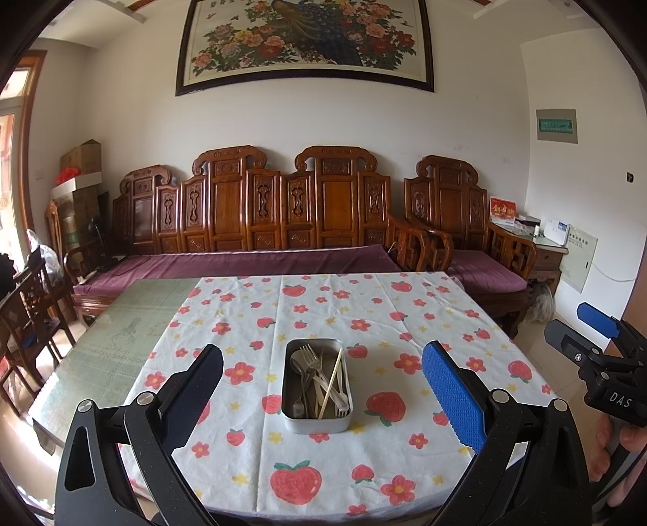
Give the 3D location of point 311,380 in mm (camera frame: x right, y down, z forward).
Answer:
(-23, 218, 483)

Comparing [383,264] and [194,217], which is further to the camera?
[194,217]

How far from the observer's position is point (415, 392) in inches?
17.92

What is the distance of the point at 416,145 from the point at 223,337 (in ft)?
5.343

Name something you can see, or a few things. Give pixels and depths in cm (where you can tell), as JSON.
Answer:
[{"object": "framed peacock painting", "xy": [307, 40]}, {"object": "carved wooden bench", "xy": [283, 210], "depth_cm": 150.9}, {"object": "utensil tin", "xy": [317, 384], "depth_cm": 47.0}, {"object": "tablecloth", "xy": [364, 465], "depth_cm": 31.7}]

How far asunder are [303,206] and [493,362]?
4.361 ft

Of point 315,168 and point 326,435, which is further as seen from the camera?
point 315,168

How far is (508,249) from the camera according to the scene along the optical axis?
51.57 inches

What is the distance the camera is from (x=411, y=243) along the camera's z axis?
3.909 ft

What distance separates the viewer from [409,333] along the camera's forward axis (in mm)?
638

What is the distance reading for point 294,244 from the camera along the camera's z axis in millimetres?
1561

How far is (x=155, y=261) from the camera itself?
4.528 ft

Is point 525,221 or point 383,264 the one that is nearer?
point 383,264

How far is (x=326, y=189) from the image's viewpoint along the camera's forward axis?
1499mm

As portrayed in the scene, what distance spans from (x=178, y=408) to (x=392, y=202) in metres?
1.695

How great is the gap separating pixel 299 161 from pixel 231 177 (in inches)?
17.77

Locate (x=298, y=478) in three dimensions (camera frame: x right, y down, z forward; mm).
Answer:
(-39, 320, 296)

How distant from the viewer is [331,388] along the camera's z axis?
44.2cm
